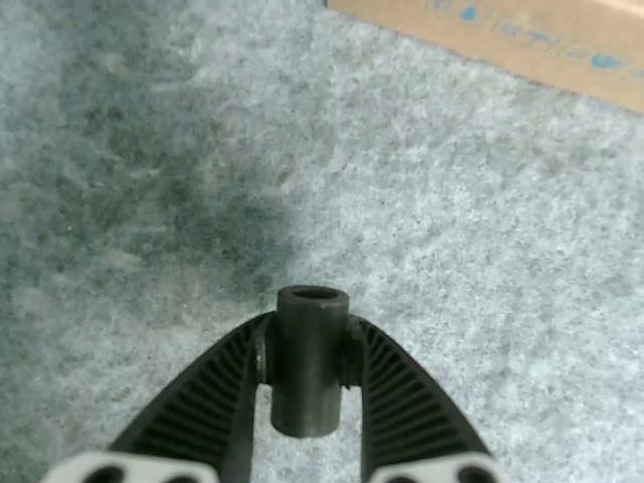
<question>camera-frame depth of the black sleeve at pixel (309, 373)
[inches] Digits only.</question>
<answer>4.6</answer>
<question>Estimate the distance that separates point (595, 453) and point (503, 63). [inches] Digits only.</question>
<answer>5.7</answer>
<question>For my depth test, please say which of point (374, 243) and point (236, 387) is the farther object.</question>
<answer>point (374, 243)</answer>
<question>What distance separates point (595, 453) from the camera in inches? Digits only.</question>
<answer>6.6</answer>
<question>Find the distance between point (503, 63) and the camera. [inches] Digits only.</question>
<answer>6.4</answer>
